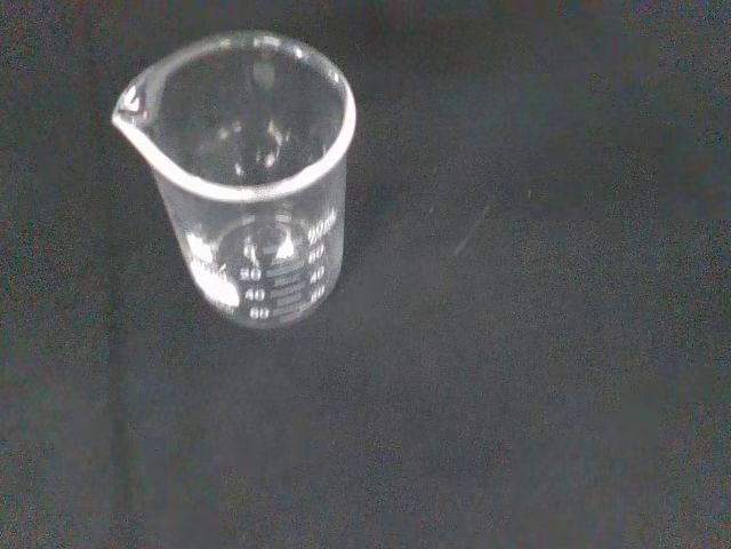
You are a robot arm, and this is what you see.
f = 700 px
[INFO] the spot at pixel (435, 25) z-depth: 31.3 centimetres.
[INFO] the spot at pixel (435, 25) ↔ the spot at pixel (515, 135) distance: 6.9 centimetres.
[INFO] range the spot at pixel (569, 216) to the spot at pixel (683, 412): 8.0 centimetres.
